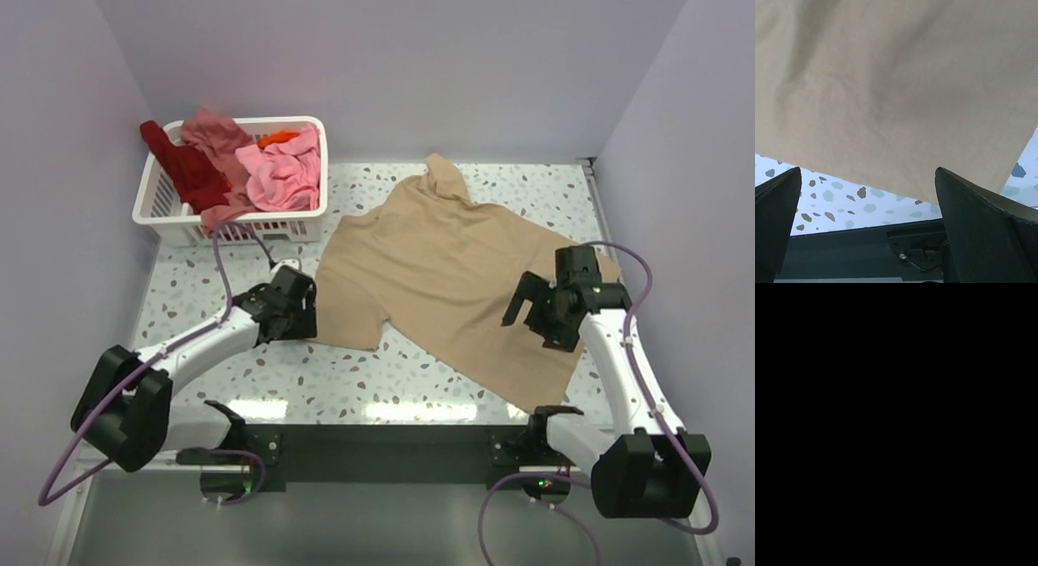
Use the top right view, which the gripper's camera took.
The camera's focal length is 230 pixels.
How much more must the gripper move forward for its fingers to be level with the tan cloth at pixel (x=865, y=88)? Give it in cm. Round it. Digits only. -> 10
